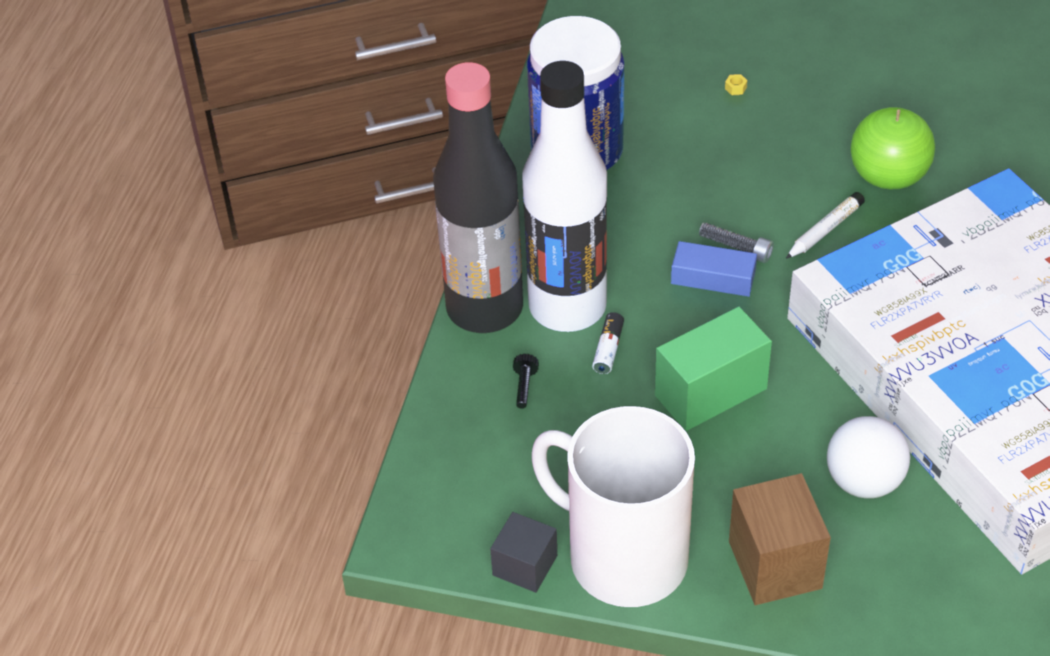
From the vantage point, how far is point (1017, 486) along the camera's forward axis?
124.2 centimetres

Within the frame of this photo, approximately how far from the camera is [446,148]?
130.7cm

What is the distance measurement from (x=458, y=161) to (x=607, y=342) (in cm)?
18.9

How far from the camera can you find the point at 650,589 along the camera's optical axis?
1242mm

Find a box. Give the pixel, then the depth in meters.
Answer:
(712, 368), 1.316 meters

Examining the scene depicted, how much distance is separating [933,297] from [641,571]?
0.315 meters

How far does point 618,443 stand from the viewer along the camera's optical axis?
4.083 ft

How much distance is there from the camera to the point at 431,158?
2.527 meters

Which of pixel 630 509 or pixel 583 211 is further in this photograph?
pixel 583 211

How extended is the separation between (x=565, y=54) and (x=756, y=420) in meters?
0.326

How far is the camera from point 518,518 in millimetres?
1264

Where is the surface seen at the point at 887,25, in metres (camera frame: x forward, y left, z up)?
(1.635, -0.317, 0.265)

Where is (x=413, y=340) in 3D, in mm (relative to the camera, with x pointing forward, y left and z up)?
(2436, 145, -17)

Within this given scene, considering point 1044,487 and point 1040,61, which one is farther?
point 1040,61

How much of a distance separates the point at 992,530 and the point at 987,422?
7.3 cm

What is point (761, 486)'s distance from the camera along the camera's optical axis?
1.241 metres

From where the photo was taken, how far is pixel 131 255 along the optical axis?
2.554 meters

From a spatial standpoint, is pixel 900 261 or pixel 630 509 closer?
pixel 630 509

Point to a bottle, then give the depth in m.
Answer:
(477, 210), 1.317 m
